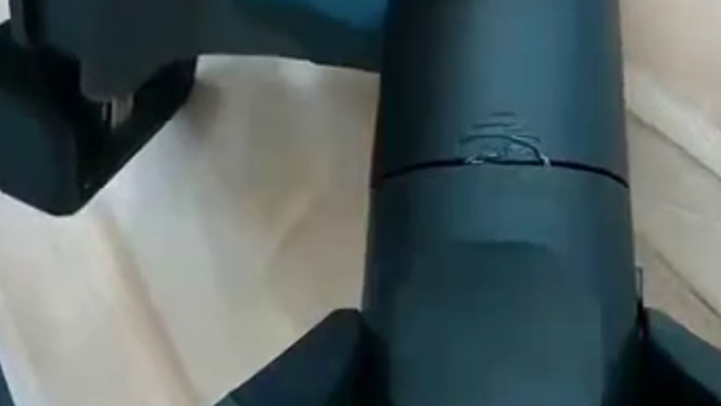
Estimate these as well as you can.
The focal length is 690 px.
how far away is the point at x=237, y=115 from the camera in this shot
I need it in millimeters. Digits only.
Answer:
209
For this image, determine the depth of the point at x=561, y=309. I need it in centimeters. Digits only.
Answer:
8
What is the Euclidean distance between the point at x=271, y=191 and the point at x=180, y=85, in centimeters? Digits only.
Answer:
5
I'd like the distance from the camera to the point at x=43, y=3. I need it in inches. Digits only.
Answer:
6
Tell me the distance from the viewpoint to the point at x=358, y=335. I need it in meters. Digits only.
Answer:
0.09
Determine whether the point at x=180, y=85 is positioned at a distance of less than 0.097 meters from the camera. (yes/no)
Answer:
No
